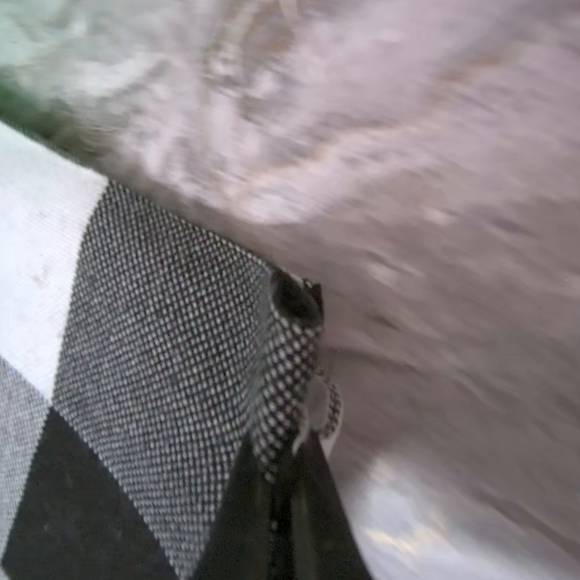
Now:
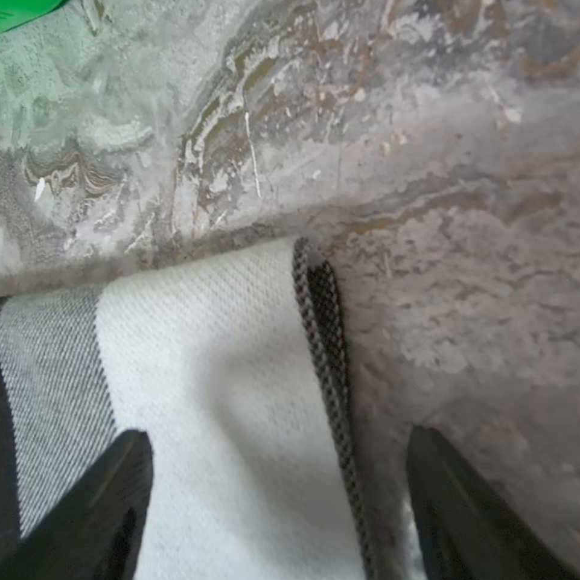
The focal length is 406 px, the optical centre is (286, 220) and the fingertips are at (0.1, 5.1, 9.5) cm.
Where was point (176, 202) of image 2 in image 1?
[210, 125]
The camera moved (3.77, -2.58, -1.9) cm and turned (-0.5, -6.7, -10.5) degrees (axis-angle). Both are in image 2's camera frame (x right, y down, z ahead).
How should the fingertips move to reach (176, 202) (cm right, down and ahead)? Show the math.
In image 1: (210, 125)
Lens distortion: small
With the camera's turn undone = (210, 125) rotated by (0.5, 6.7, 10.5) degrees = (277, 115)
Shift in x = 277 − 176 = 101 px
Pixels from centre = 277 − 286 = -9 px
Depth = (focal length × move right − pixels from centre × move ahead) ÷ shift = (406 × 3.77 − (-9) × (-1.9)) ÷ 101 = (1530.62 − 17.1) ÷ 101 = 1513.52 ÷ 101 = 15.0 cm
Right of the camera = (x − centre x) × depth ÷ focal length = (176 − 286) × 15.0 ÷ 406 = -4.1 cm
Down from the camera = (y − centre y) × depth ÷ focal length = (202 − 220) × 15.0 ÷ 406 = -0.7 cm
Offset = (right, down, depth) − fingertips = (-4.1, -0.7, 15.0) − (0.1, 5.1, 9.5) = (-4.2, -5.8, 5.5) cm
Between the fingers? no
